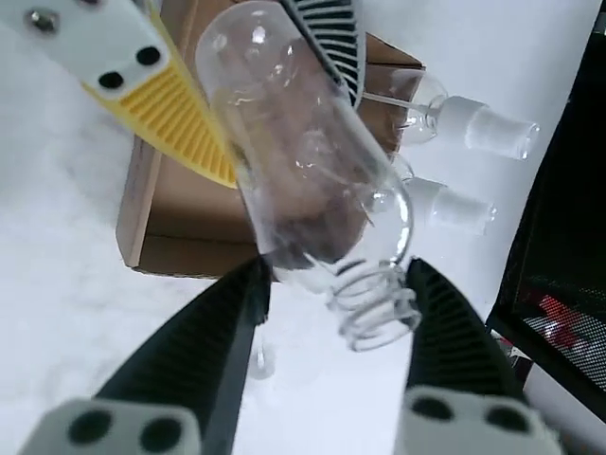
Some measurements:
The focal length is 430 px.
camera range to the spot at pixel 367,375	41 centimetres
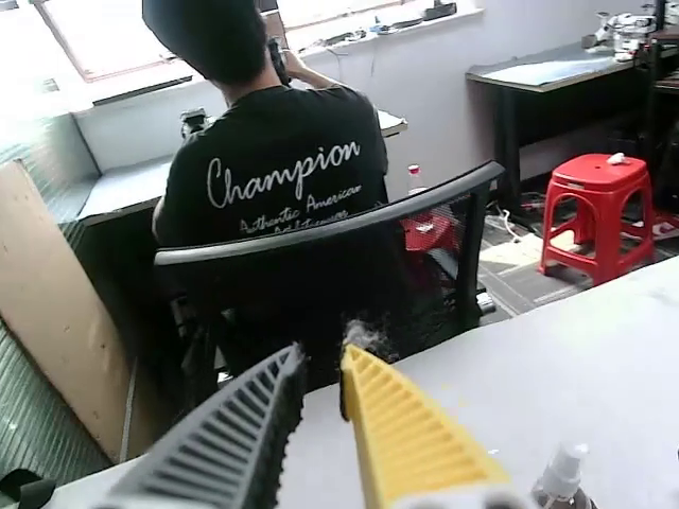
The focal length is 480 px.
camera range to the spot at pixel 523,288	199 centimetres
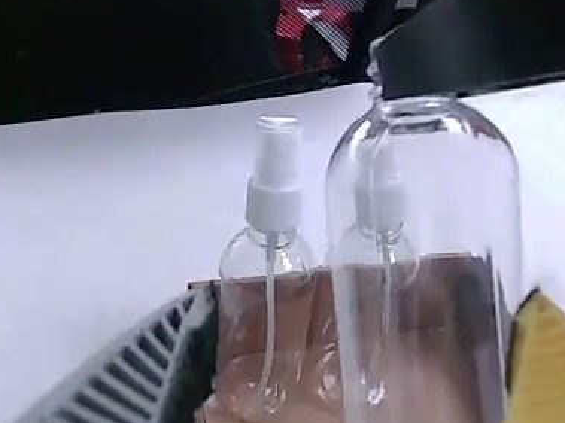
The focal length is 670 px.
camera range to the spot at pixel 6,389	33 centimetres
